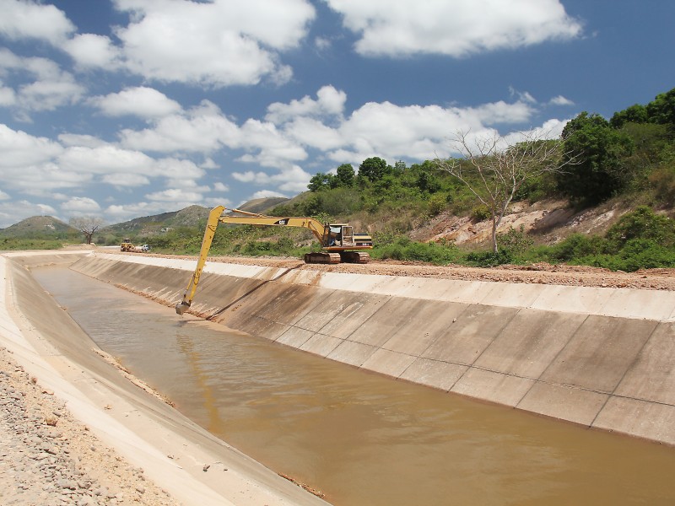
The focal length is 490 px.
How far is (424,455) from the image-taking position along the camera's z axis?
8805 mm

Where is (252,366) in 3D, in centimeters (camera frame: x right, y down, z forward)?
(-274, 366, 1597)

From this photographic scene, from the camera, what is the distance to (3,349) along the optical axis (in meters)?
9.37

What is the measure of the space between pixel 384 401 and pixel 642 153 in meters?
28.7

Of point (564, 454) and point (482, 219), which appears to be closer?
point (564, 454)

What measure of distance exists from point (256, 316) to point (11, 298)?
10.4 meters

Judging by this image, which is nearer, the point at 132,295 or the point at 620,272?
the point at 620,272

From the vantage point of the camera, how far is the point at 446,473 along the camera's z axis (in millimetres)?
8109

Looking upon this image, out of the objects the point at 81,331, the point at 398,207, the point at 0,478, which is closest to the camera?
the point at 0,478

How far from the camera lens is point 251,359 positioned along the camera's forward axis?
17.0 metres

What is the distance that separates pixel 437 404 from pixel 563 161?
26.3m

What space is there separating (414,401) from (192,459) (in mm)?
6223

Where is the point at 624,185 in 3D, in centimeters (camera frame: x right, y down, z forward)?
(1755, -415, 3020)

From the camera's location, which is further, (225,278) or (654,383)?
(225,278)

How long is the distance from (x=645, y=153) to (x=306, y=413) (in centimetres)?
3046

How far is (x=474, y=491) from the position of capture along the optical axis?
7539 mm

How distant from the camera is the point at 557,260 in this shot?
77.9 feet

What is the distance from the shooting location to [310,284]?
2388cm

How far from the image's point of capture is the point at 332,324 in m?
18.8

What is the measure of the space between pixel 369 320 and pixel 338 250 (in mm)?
10491

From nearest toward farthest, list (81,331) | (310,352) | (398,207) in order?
1. (310,352)
2. (81,331)
3. (398,207)

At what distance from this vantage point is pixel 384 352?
597 inches

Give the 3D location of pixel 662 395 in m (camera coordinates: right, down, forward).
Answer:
(6.13, 2.70, 9.32)
